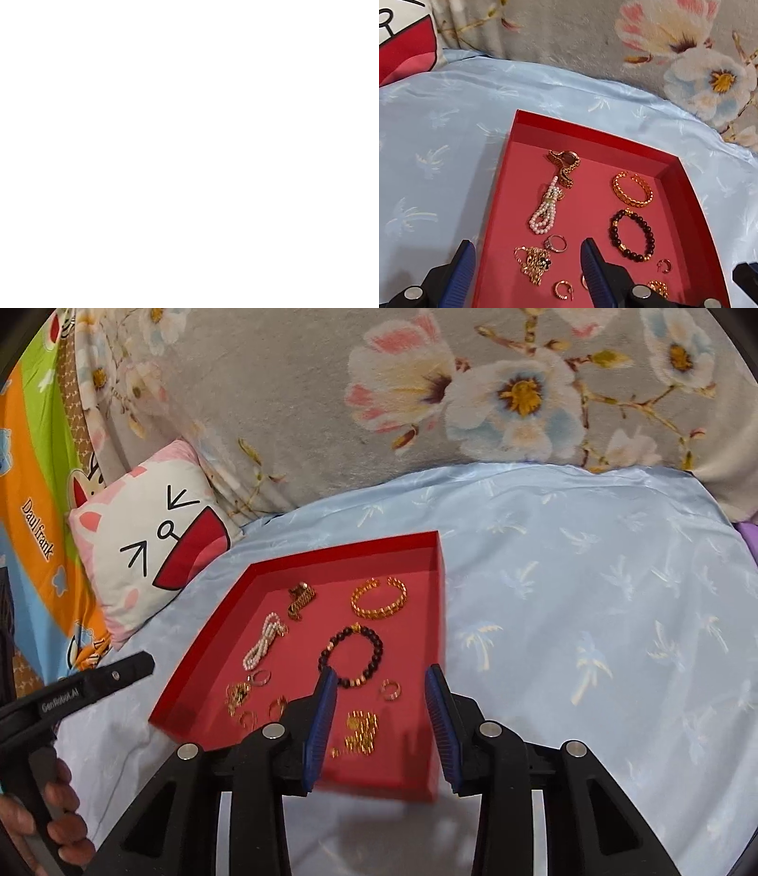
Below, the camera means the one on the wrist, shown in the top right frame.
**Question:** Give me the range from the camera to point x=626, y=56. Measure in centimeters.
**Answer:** Estimated at 47.4 cm.

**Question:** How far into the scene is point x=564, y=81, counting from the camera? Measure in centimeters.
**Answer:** Depth: 46.0 cm.

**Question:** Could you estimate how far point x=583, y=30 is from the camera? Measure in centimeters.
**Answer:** Roughly 44.4 cm from the viewpoint.

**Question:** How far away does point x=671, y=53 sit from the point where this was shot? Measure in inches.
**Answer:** Somewhere near 17.7 in.

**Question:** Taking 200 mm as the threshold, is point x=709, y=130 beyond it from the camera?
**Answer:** Yes.

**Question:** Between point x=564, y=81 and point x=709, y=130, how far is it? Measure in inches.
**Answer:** The distance is about 14.0 in.

